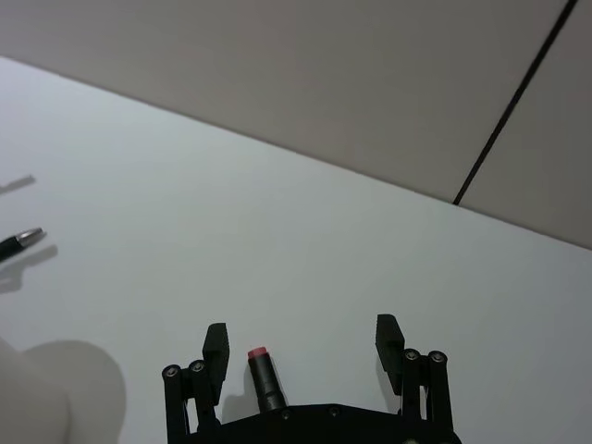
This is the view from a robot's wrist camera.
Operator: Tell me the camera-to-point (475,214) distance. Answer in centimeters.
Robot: 30.3 cm.
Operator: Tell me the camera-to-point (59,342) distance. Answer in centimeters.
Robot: 24.4 cm.
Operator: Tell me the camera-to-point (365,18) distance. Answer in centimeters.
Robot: 23.0 cm.
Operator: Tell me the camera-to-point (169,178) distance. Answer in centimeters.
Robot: 32.8 cm.
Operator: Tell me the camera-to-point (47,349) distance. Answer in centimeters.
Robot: 24.1 cm.
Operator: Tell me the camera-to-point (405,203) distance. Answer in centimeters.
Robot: 31.0 cm.
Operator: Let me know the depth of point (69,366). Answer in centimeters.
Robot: 23.1 cm.
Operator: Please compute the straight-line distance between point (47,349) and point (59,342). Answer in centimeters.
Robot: 0.8 cm.
